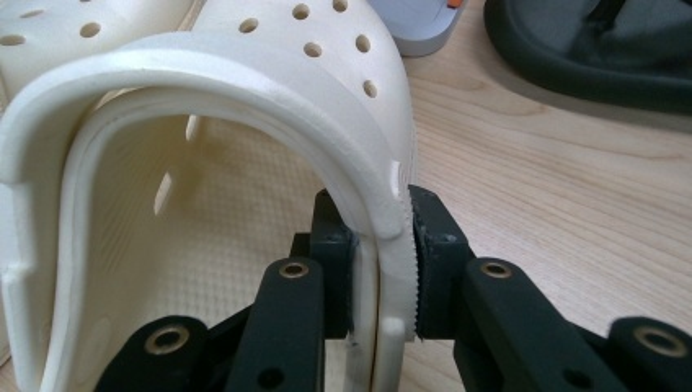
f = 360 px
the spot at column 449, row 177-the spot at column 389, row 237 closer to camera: the spot at column 389, row 237
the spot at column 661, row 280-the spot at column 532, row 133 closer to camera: the spot at column 661, row 280
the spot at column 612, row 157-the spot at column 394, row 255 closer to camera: the spot at column 394, row 255
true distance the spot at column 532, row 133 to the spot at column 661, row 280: 8.5 centimeters
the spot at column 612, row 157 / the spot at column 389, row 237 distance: 16.1 centimeters
